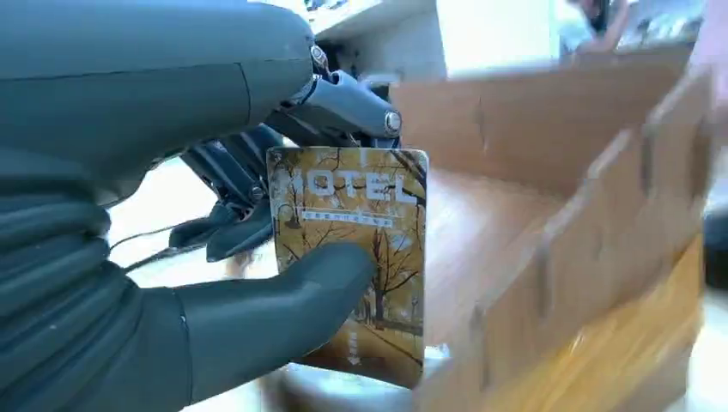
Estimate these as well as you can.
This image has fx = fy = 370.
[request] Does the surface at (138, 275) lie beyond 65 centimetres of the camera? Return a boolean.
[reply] False
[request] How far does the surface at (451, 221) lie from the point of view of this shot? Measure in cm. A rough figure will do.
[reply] Around 22 centimetres.
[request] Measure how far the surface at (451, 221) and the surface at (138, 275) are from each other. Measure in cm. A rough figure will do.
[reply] Around 36 centimetres.
